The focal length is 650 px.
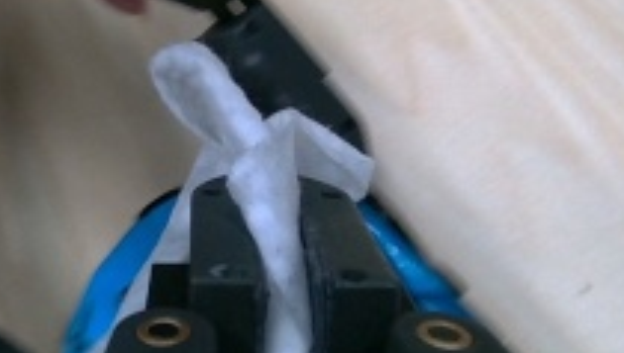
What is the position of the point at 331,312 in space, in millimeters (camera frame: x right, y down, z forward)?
(2, 16, 76)

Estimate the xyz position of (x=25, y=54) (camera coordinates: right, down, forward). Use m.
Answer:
(-0.080, -0.034, 0.170)

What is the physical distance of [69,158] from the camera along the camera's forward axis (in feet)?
0.509

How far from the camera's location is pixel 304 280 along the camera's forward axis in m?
0.087

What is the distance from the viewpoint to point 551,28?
0.565 feet

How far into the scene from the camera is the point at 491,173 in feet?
0.504

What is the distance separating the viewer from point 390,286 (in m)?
0.076

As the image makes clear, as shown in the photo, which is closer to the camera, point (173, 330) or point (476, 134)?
point (173, 330)

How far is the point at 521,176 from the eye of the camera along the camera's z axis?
0.154 metres

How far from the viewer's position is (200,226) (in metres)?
0.085

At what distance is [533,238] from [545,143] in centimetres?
2.4

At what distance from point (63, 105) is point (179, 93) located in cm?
7.2

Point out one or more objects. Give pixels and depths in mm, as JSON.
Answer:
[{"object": "blue car", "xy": [114, 286], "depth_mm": 102}, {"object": "white wet wipe", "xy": [268, 197], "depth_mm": 93}]

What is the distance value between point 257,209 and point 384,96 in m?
0.080

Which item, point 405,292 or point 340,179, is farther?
point 340,179

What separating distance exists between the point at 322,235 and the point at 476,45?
10.0 cm

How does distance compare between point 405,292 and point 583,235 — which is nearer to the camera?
point 405,292

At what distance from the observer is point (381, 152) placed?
0.156 metres
